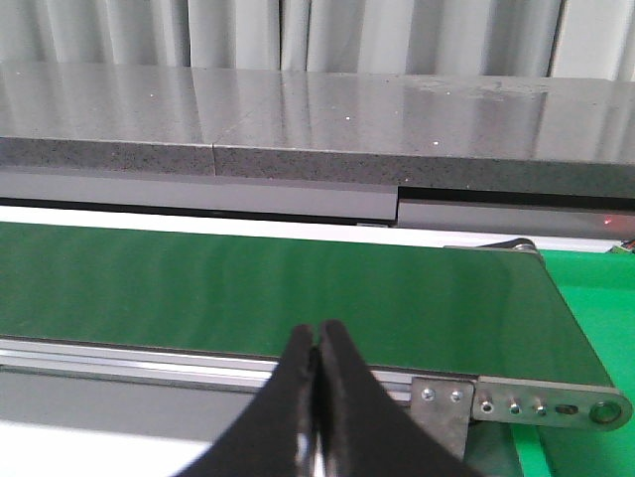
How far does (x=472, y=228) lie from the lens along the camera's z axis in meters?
0.593

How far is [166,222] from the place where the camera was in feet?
1.987

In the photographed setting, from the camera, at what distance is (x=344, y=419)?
74 millimetres

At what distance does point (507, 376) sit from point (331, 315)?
0.110 metres

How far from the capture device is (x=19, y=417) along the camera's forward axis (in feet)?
1.097

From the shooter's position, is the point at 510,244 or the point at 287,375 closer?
the point at 287,375

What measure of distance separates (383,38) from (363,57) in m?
0.059

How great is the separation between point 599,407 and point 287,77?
875 mm

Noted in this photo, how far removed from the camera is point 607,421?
0.877 ft

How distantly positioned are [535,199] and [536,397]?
1.182 ft

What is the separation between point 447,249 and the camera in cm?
39.9

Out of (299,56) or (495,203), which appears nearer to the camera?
(495,203)

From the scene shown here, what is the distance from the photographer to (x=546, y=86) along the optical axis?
94.8 centimetres

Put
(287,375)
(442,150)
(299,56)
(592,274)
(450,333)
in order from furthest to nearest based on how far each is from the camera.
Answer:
(299,56)
(442,150)
(592,274)
(450,333)
(287,375)

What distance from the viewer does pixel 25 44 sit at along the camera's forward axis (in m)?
1.218

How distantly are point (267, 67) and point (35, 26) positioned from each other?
592 millimetres

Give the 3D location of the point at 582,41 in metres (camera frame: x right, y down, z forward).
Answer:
(0.562, -0.388, 1.031)

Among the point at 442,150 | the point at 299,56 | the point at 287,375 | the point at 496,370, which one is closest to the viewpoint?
the point at 287,375

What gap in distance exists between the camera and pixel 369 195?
0.583m

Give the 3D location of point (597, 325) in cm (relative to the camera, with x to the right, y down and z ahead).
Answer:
(24.5, 8.5, 42.5)

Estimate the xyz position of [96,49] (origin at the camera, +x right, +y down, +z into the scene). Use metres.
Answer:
(-0.528, -0.431, 1.196)

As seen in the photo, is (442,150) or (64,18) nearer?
(442,150)

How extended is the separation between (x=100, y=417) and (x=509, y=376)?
26.6cm
